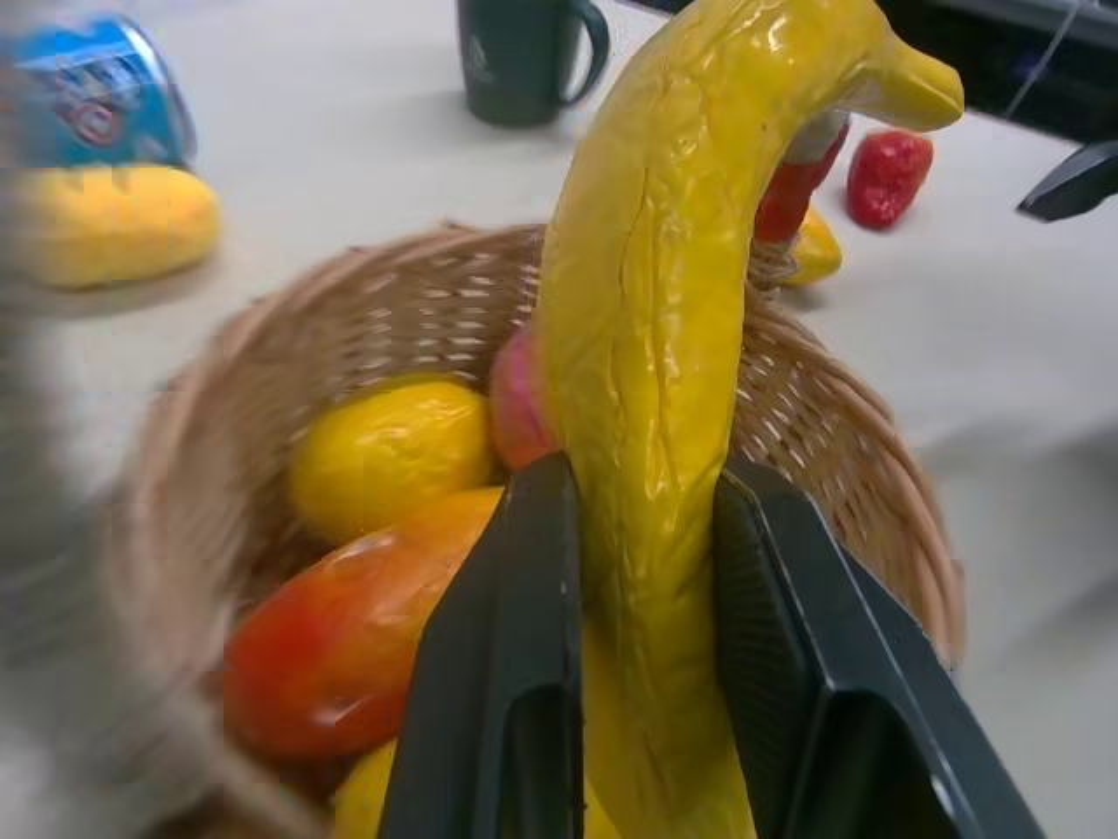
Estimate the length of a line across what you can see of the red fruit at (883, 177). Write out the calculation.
Actual span: about 4.4 cm
Edge pixels: (852, 167), (918, 189)
Apparent span = sqrt((918 - 852)^2 + (189 - 167)^2) = 70 px
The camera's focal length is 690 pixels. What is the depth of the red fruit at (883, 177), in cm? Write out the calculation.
Distance from the camera = focal length * actual span / apparent span = 690 * 4.4 / 70 = 43.4 cm
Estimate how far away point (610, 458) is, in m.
0.082
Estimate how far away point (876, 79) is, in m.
0.112
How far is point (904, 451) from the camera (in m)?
0.194
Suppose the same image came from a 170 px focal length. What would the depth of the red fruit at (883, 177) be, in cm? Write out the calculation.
Distance from the camera = focal length * actual span / apparent span = 170 * 4.4 / 70 = 10.7 cm
